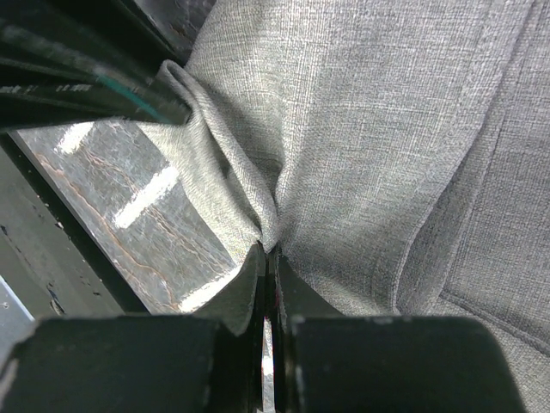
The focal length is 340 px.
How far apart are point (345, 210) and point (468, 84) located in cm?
6.1

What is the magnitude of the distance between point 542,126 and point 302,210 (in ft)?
0.28

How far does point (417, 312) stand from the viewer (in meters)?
0.14

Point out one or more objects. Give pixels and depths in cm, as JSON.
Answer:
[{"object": "napkin", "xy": [387, 130], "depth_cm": 12.2}]

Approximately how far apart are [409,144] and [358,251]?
4.5 cm

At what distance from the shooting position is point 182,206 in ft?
0.60

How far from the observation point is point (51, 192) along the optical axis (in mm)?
229

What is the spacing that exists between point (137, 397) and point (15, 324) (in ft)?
1.25

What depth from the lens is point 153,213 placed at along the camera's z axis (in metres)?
0.19

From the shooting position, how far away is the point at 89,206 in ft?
0.71

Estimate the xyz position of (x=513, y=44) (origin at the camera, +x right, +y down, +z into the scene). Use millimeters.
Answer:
(73, -50, 101)

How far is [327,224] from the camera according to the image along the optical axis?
0.464 feet

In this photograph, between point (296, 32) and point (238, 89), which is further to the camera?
point (238, 89)

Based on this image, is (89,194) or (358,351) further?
(89,194)

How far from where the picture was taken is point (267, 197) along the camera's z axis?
5.48 inches

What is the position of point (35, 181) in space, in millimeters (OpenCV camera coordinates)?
(-166, -18, 232)

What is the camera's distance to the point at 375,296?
132mm

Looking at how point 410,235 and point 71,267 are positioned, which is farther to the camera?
point 71,267
